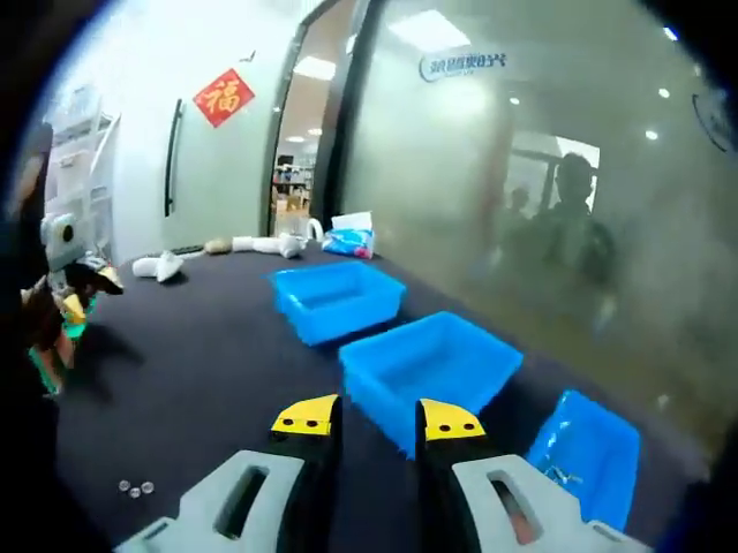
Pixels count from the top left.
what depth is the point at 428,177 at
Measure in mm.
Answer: 504
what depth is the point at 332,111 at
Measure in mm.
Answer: 661
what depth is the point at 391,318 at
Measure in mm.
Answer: 364
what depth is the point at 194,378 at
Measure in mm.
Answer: 182
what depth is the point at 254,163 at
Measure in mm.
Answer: 1325
